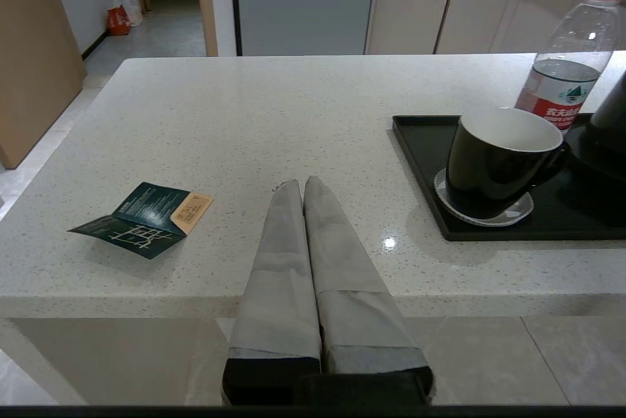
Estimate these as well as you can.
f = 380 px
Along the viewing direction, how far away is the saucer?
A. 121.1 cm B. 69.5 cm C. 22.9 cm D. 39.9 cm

D.

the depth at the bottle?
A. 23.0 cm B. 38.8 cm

B.

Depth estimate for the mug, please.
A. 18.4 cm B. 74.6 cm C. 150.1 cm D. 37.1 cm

D.

